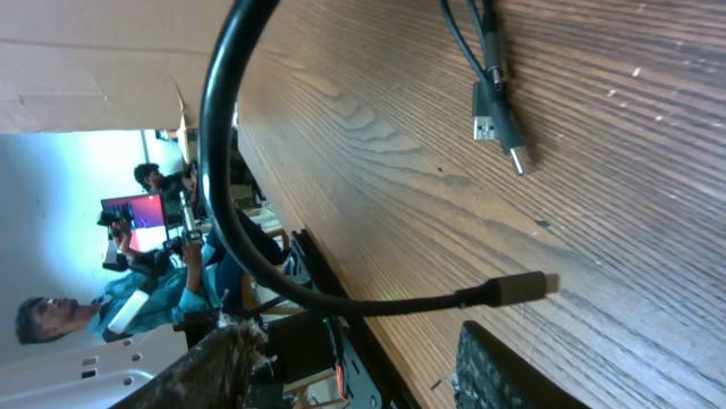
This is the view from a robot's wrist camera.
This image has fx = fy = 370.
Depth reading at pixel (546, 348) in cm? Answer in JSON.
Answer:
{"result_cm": 19.3}
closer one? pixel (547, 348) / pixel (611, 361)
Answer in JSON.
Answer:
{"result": "pixel (611, 361)"}
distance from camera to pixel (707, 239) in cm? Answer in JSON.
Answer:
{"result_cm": 13.0}
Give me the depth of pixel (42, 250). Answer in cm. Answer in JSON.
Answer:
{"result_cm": 326.0}
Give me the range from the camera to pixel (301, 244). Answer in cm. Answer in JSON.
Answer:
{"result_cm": 47.0}
